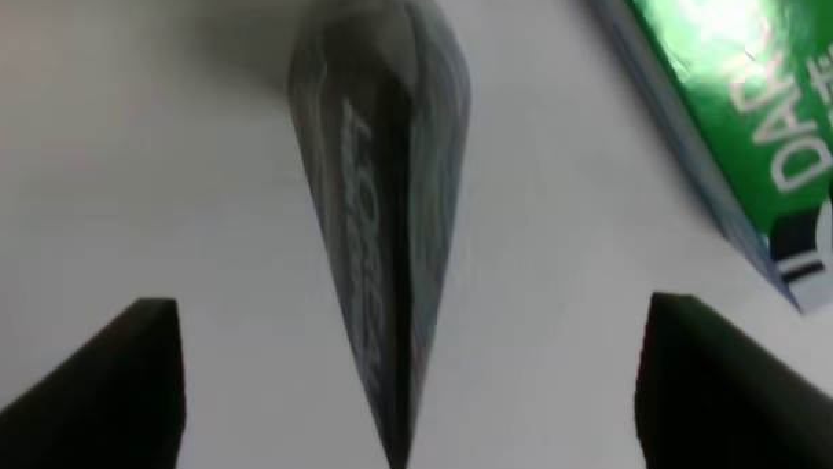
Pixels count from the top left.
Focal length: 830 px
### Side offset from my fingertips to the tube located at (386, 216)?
It comes to 0.5 centimeters left.

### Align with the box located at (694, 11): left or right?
Right, no doubt.

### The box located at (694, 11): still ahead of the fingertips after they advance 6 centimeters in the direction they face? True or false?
True

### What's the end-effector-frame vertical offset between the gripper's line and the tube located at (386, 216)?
1.6 centimeters up.

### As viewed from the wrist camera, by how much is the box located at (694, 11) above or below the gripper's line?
Around 2.8 centimeters up, I think.

